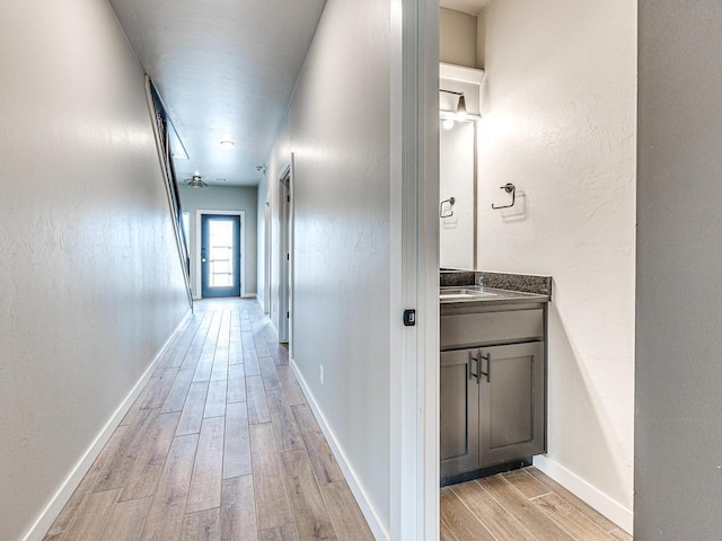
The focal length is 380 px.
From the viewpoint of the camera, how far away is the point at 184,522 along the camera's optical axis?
155 centimetres

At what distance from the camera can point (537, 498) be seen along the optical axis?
1750 millimetres

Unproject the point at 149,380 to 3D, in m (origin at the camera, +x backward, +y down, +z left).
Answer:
(-3.23, 0.92, 1.77)

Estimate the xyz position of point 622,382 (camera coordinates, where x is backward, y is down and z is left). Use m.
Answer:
(-1.62, 0.47, -1.10)

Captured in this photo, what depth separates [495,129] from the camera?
7.66 ft

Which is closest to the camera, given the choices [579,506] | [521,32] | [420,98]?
[420,98]

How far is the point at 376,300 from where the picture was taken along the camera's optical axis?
1.53 meters

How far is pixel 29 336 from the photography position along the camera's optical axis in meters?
1.44

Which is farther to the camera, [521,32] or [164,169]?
[164,169]

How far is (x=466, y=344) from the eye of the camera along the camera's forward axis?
1820mm

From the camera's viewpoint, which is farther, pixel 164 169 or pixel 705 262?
pixel 164 169

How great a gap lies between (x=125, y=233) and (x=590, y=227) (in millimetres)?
2795

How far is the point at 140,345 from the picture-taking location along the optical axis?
9.89 ft

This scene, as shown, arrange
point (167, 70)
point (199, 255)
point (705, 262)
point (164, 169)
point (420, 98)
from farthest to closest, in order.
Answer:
point (199, 255)
point (164, 169)
point (167, 70)
point (420, 98)
point (705, 262)

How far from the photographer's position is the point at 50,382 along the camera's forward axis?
1.58m

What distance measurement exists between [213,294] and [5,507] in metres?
7.98

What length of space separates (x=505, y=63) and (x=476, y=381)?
71.2 inches

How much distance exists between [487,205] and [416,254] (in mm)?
1372

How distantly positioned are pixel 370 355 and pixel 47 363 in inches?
51.9

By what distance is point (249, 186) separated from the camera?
29.3 ft

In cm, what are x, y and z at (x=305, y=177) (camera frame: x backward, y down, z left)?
(-303, -73, 44)

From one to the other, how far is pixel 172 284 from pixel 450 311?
3.74 meters

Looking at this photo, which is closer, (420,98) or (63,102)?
(420,98)
